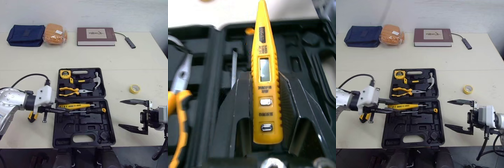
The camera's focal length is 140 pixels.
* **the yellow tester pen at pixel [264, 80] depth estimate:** 8.4 centimeters
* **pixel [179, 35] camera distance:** 23.8 centimeters
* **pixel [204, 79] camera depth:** 18.0 centimeters
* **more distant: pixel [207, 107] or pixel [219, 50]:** pixel [219, 50]
